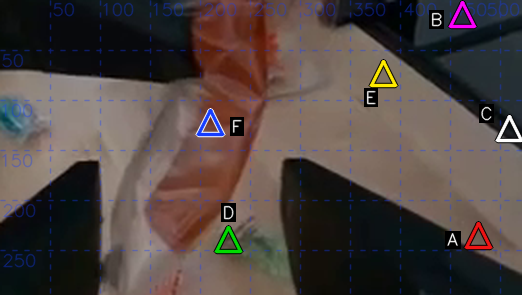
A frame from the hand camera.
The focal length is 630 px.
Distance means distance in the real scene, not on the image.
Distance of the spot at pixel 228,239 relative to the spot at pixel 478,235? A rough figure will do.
14 centimetres
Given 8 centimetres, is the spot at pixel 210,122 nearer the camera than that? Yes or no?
no
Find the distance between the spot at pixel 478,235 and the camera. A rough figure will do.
39 centimetres
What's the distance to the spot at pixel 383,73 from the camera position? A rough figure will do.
51 centimetres
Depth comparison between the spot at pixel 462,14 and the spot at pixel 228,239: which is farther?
the spot at pixel 462,14
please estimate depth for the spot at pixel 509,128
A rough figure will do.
45 centimetres
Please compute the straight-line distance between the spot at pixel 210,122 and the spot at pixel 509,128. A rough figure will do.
39 centimetres
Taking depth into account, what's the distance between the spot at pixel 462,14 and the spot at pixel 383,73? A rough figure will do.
177 centimetres
